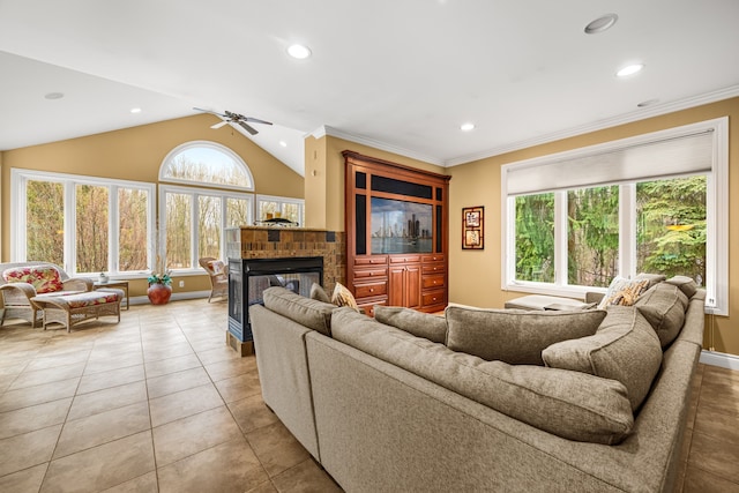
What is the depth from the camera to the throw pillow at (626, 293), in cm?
230.3
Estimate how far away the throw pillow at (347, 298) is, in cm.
211.1
